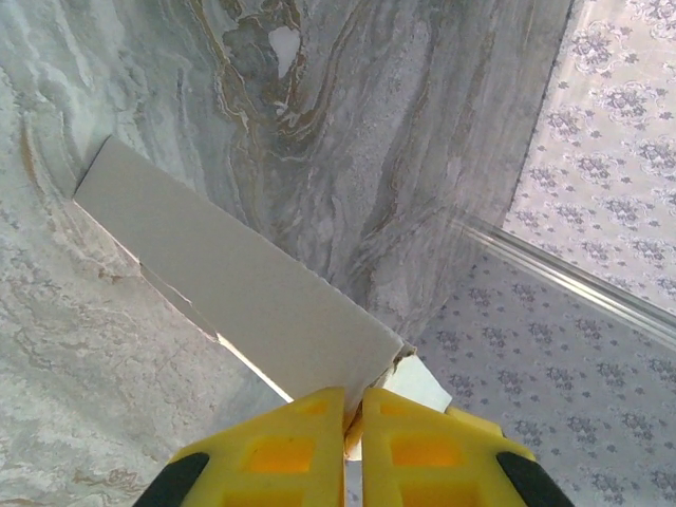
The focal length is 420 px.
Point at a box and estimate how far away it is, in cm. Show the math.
Position in the image: (243, 286)
Endpoints: (223, 345), (289, 257)
Span in the image = sqrt((289 - 223)^2 + (345 - 257)^2) = 110 px
Actual span: about 2.8 cm
Distance from the camera = focal length * actual span / span in the image = 420 * 2.8 / 110 = 10.7 cm
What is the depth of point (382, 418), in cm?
7.4
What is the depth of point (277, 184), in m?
0.23
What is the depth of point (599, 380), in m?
0.72
